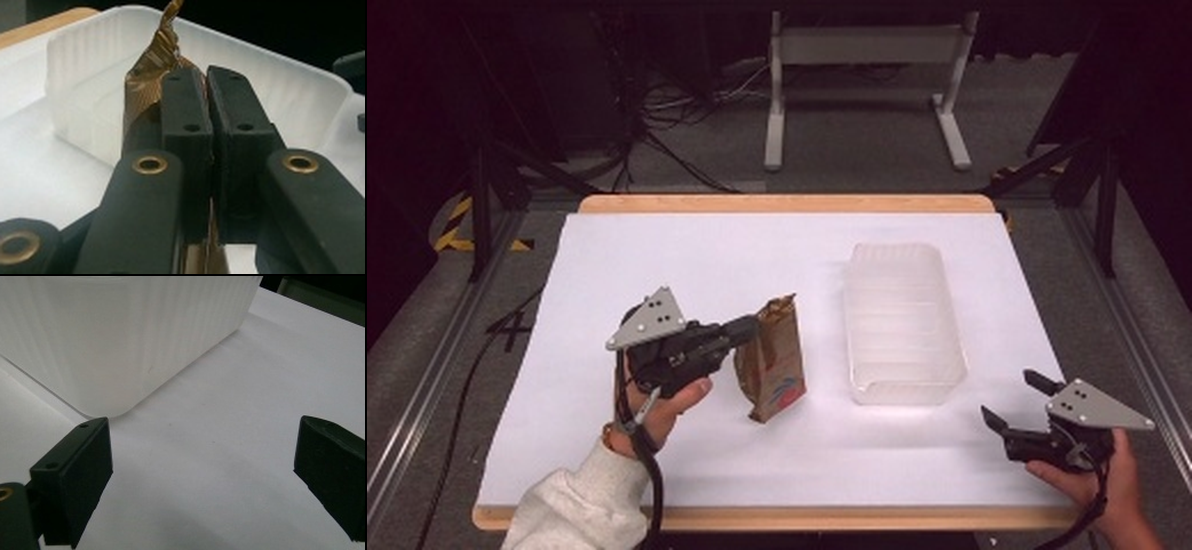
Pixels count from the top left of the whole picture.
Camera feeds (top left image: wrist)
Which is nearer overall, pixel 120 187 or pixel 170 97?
pixel 120 187

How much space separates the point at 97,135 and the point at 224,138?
10.63 inches

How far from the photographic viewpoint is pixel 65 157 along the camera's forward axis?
1.187ft

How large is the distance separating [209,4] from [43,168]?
2.947 feet

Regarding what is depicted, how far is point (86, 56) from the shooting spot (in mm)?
396

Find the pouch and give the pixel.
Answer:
(153, 68)

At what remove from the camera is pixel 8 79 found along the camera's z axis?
449mm

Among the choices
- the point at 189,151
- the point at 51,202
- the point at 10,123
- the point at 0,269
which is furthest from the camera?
the point at 10,123

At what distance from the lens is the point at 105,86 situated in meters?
0.423

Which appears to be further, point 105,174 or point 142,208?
point 105,174

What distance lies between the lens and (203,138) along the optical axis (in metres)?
0.084

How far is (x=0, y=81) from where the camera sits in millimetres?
445

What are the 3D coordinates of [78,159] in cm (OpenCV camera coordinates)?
(-9.3, 2.0, 36.2)

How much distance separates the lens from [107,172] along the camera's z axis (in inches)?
13.87

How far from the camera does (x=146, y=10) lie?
431 millimetres

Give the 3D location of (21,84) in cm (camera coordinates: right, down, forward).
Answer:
(-18.0, -5.8, 44.4)

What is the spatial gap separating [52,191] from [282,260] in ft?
0.915
